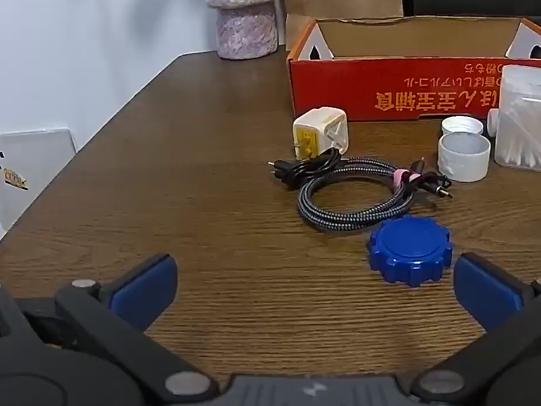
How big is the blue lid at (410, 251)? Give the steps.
Real size: about 5.3 cm
Opposite edges: (367, 251), (451, 251)
Apparent size = 451 - 367 = 84 px
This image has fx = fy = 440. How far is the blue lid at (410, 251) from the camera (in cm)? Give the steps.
Distance = focal length * real size / apparent size = 440 * 5.3 / 84 = 27.8 cm
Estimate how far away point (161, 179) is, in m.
0.390
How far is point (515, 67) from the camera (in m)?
0.346
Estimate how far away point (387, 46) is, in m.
0.647
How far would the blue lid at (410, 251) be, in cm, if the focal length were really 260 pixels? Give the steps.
Distance = focal length * real size / apparent size = 260 * 5.3 / 84 = 16.4 cm
